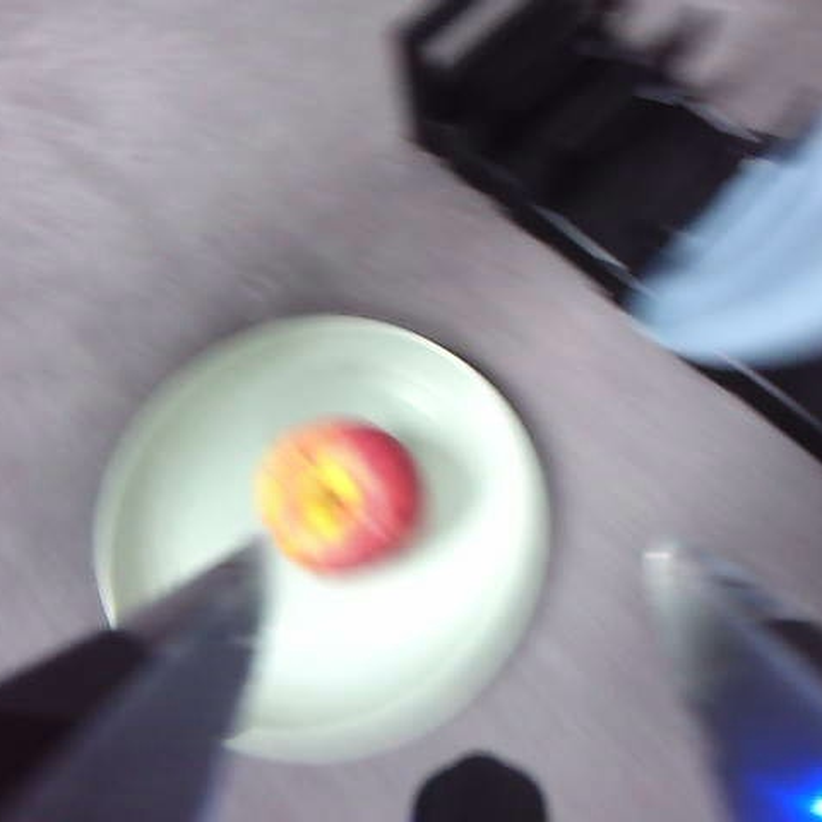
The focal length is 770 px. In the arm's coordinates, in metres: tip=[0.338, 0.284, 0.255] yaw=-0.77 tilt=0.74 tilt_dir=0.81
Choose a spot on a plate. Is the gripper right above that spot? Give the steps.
Plate: pixel (372, 655)
Spot straight below the gripper: (464, 649)
Error right in the image ≈ -0.042 m
Error up in the image ≈ -0.001 m
Image right, in the arm's axes = (cos(yaw), sin(yaw)) = (cos(-0.77), sin(-0.77)) = (0.718, -0.696)
Image up, in the arm's axes = (-sin(yaw), cos(yaw)) = (0.696, 0.718)
Move = error right · image right + error up · image up = -0.042 · (0.718, -0.696) + (-0.001) · (0.696, 0.718) = (-0.031, 0.029) m
Target = tip + move = (0.338, 0.284) + (-0.031, 0.029) = (0.307, 0.313) m
Length of the move = √((-0.031)² + 0.029²) = 0.042 m
Lined up (within 0.02 m)? 0.042 ≥ 0.02, so no
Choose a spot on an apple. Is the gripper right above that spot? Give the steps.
Apple: pixel (338, 480)
Spot straight below the gripper: (464, 649)
Error right in the image ≈ -0.054 m
Error up in the image ≈ 0.066 m
Image right, in the arm's axes = (cos(yaw), sin(yaw)) = (cos(-0.77), sin(-0.77)) = (0.718, -0.696)
Image up, in the arm's axes = (-sin(yaw), cos(yaw)) = (0.696, 0.718)
Move = error right · image right + error up · image up = -0.054 · (0.718, -0.696) + 0.066 · (0.696, 0.718) = (0.007, 0.085) m
Target = tip + move = (0.338, 0.284) + (0.007, 0.085) = (0.345, 0.369) m
Length of the move = √(0.007² + 0.085²) = 0.085 m
Lined up (within 0.02 m)? 0.085 ≥ 0.02, so no
